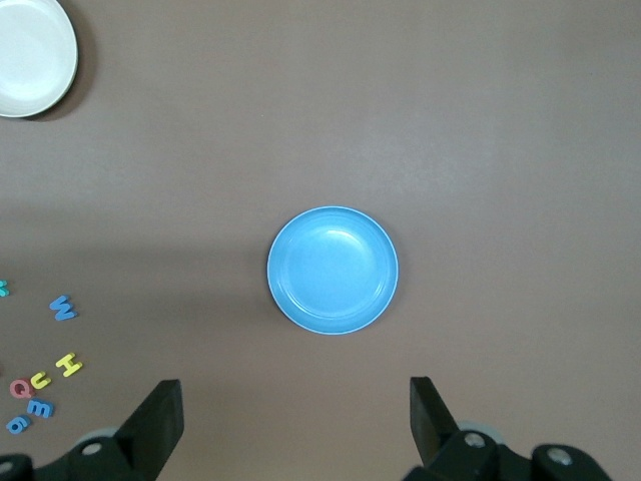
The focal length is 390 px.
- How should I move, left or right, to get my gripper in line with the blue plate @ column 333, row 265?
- Right
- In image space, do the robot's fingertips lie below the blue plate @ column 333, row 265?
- Yes
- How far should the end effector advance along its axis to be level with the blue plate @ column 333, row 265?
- 438 mm
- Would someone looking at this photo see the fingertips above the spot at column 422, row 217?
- No
